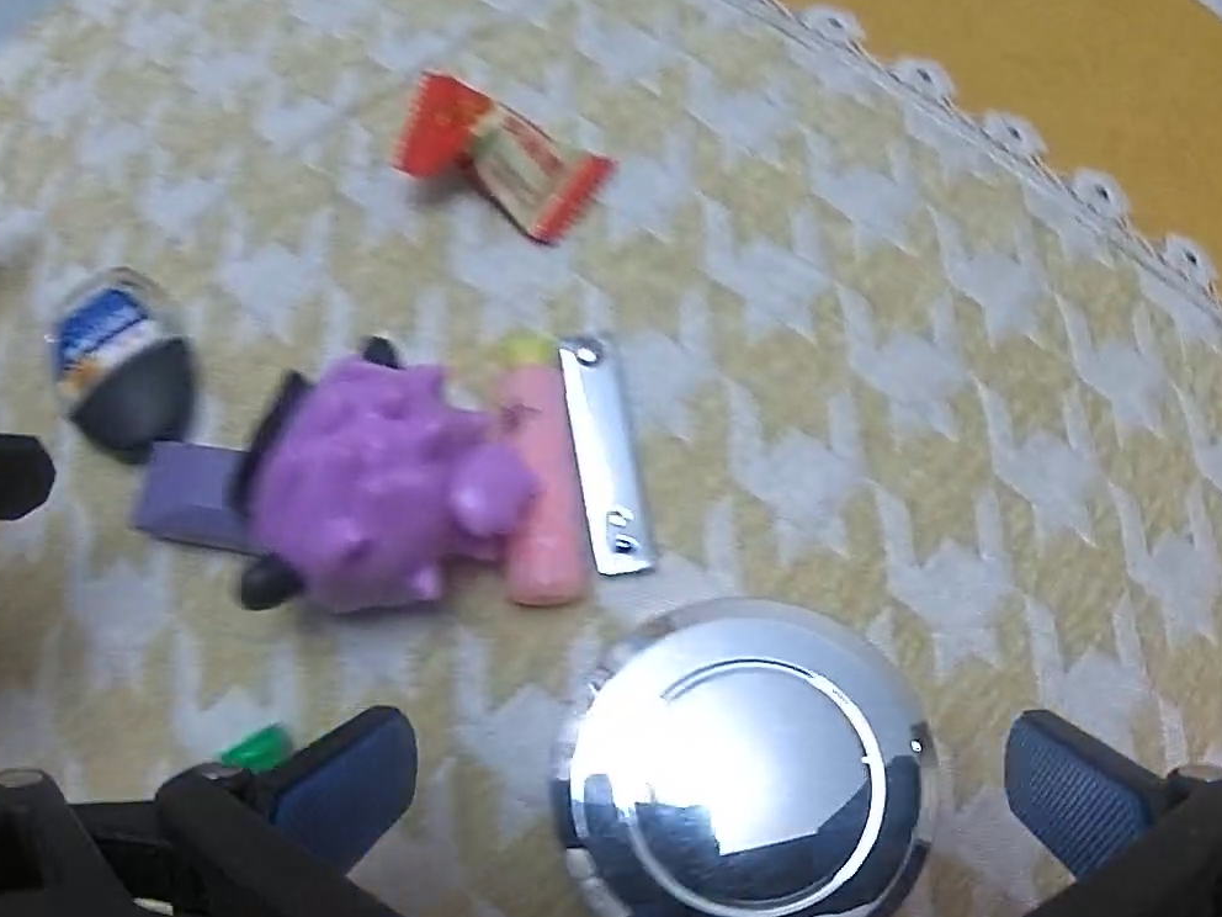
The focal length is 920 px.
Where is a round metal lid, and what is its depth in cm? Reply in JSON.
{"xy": [744, 768], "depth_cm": 16.2}
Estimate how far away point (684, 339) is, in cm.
22.2
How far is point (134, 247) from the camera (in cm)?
21.2
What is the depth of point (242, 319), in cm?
20.9
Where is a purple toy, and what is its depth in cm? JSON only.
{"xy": [375, 483], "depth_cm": 15.5}
